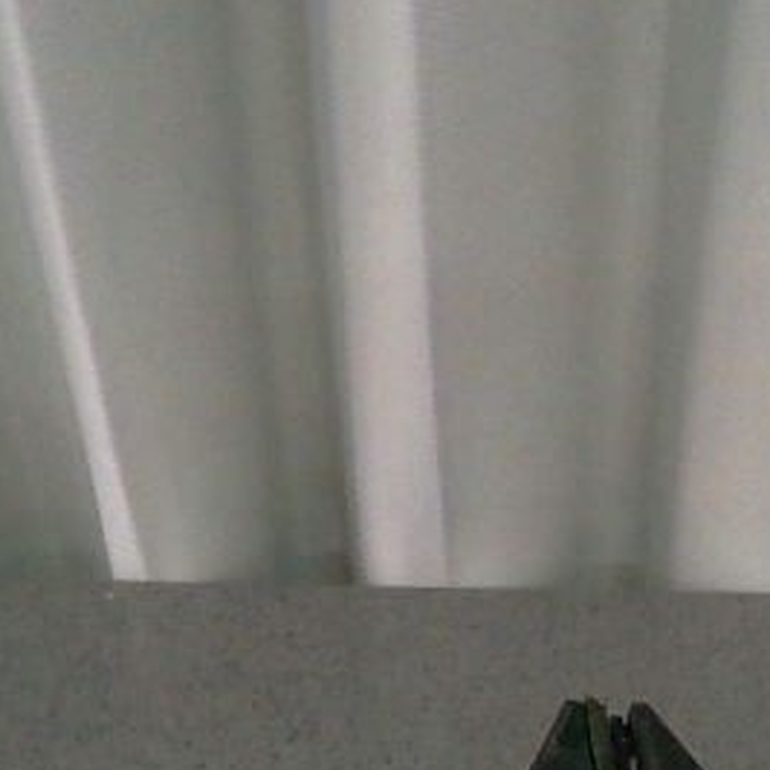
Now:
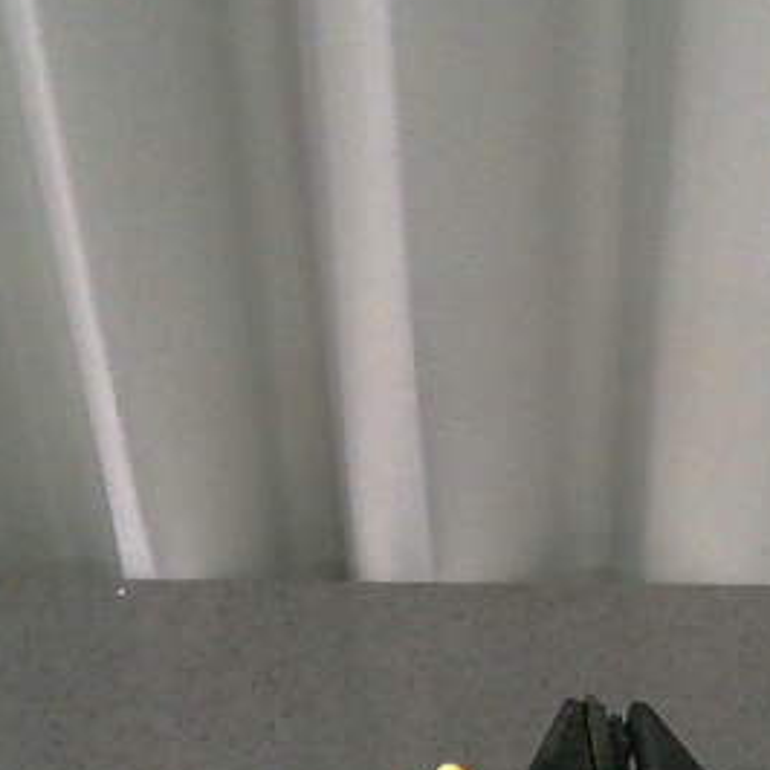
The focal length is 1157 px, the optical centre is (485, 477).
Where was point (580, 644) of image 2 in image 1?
[607, 660]
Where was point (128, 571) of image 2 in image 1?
[118, 572]
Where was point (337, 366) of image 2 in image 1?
[345, 356]
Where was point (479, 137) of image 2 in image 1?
[507, 108]
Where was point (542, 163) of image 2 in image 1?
[575, 137]
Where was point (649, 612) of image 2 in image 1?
[680, 624]
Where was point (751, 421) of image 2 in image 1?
out of view
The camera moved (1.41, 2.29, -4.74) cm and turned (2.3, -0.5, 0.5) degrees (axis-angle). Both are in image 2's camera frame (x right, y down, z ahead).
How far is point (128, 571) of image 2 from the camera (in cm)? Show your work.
In image 1: (118, 572)
Lens distortion: small
With the camera's turn undone = (118, 572) rotated by (-2.3, 0.5, -0.5) degrees = (129, 622)
Parallax in y = 622 − 571 = 51 px
Pixels from centre = 622 − 477 = 145 px
Depth = (focal length × move down − pixels from centre × move ahead) ÷ parallax = (1157 × 2.29 − 145 × (-4.74)) ÷ 51 = (2649.53 − (-687.3)) ÷ 51 = 3336.83 ÷ 51 = 65.4 cm
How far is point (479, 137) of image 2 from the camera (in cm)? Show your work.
In image 1: (507, 108)
Lens distortion: small
With the camera's turn undone = (507, 108) rotated by (-2.3, 0.5, -0.5) degrees = (514, 158)
Parallax in x = 514 − 479 = 35 px
Pixels from centre = 514 − 485 = 29 px
Depth = (focal length × move right − pixels from centre × move ahead) ÷ parallax = (1157 × 1.41 − 29 × (-4.74)) ÷ 35 = (1631.37 − (-137.46)) ÷ 35 = 1768.83 ÷ 35 = 50.5 cm
